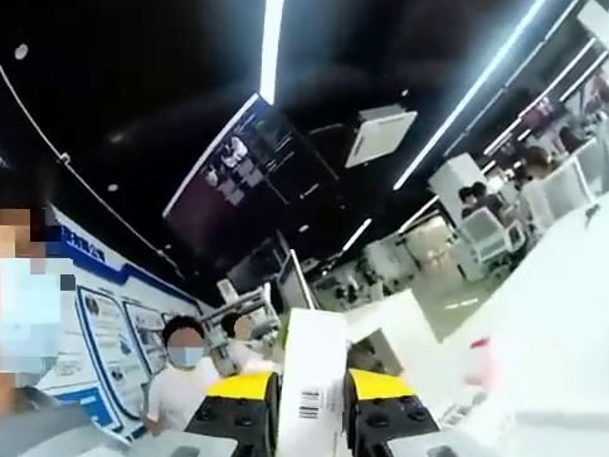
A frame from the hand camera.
1. Along the viewing direction, how far away is pixel (230, 215) in meters?
0.86
2. Find the depth of pixel (481, 343). [meters]
0.34
3. how far away is pixel (132, 315) from the camera in this shot
[meters]
1.97
